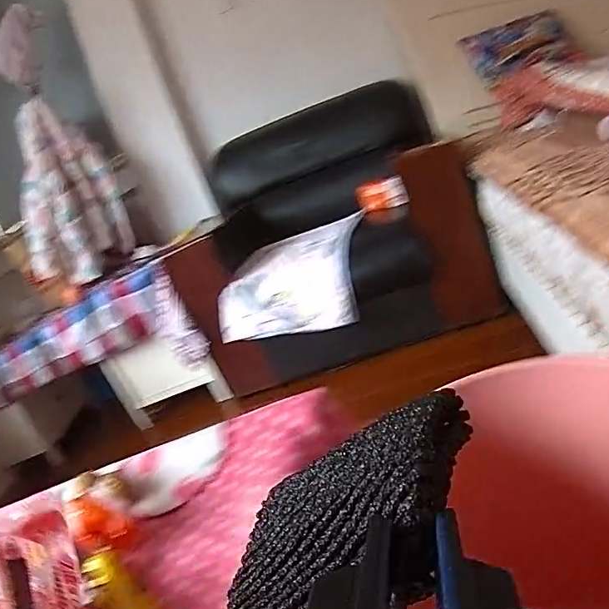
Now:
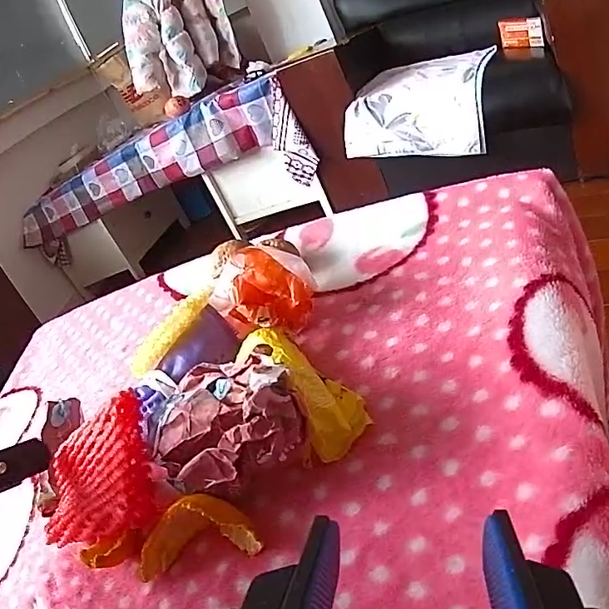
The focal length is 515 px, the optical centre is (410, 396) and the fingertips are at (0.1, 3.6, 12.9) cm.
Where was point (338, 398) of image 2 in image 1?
out of view
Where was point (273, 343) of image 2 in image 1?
[103, 566]
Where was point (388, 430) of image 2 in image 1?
out of view
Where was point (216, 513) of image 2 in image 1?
out of view
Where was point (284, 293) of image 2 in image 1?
[109, 528]
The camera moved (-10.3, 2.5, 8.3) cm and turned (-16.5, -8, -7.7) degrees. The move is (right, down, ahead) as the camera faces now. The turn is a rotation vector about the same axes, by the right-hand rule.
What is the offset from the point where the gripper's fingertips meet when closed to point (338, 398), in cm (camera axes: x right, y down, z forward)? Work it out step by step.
Same point in image 1: out of view, so can't triangulate
Estimated depth ≈ 23.0 cm
Right of the camera = (x − centre x) × depth ÷ focal length = (338 − 410) × 23.0 ÷ 515 = -3.2 cm
Down from the camera = (y − centre y) × depth ÷ focal length = (398 − 396) × 23.0 ÷ 515 = 0.1 cm
From the fingertips = (right, down, depth) − fingertips = (-3.2, 0.1, 23.0) − (0.1, 3.6, 12.9) = (-3.3, -3.5, 10.1) cm
Between the fingers? no
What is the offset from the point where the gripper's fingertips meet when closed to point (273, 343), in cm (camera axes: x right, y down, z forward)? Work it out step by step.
Same point in image 1: (103, 566)
Lens distortion: too large to triangulate
Estimated depth ≈ 25.4 cm
Right of the camera ≈ -7.0 cm
Down from the camera ≈ -2.7 cm
From the fingertips = (right, down, depth) − fingertips = (-7.0, -2.7, 25.4) − (0.1, 3.6, 12.9) = (-7.1, -6.3, 12.5) cm
Between the fingers? no
